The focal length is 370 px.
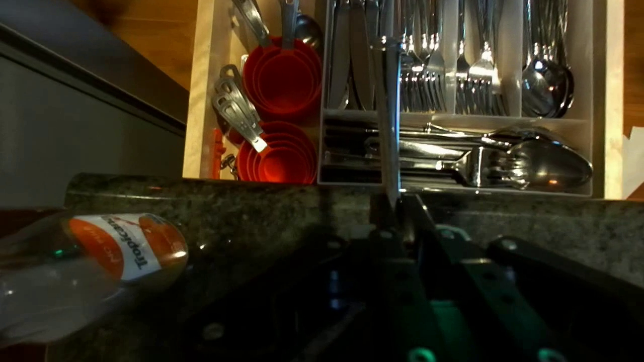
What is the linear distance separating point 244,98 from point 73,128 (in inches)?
6.39

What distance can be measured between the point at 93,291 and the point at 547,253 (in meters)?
0.19

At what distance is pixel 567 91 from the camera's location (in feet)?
1.34

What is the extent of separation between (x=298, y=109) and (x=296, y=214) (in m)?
0.16

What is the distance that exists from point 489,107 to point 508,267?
0.35 meters

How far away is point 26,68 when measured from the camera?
292 mm

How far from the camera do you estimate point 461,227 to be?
269 millimetres

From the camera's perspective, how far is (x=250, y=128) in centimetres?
39.2

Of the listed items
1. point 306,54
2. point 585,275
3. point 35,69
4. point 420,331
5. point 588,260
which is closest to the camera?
point 420,331

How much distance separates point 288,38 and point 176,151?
0.26 m

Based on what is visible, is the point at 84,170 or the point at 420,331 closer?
the point at 420,331

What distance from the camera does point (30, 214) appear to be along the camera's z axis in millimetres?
291

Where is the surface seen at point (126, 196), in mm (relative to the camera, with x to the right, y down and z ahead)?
(-153, 11, 284)

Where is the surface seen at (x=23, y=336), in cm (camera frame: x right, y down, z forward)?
(-12.7, 6.5, 15.6)

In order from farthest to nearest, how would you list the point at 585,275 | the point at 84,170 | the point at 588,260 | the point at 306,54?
the point at 306,54 → the point at 84,170 → the point at 588,260 → the point at 585,275

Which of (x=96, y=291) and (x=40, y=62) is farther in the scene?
(x=40, y=62)

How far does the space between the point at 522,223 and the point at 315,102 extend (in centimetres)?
23.9

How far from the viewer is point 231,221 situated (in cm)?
27.8

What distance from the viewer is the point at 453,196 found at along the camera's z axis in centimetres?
27.9

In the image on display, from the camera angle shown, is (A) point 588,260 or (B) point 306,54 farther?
(B) point 306,54

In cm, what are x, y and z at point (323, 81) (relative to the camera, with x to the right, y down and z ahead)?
(0.0, -11.1, 40.5)

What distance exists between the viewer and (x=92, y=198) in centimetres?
28.5

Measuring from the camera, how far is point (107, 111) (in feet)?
1.29
